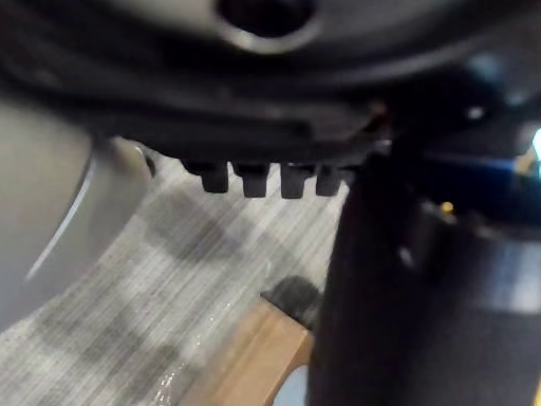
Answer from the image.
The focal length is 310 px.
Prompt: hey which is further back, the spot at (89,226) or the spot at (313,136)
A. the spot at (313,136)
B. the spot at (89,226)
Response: B

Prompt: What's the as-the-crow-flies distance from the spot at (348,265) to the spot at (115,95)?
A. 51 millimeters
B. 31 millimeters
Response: A

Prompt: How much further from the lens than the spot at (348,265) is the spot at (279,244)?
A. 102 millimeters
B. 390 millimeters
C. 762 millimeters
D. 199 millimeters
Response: C

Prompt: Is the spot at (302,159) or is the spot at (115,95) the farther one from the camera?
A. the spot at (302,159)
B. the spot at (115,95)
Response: A

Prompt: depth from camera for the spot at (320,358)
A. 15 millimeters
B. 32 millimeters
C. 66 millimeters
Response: C

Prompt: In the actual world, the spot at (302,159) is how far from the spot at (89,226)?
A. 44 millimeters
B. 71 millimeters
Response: B

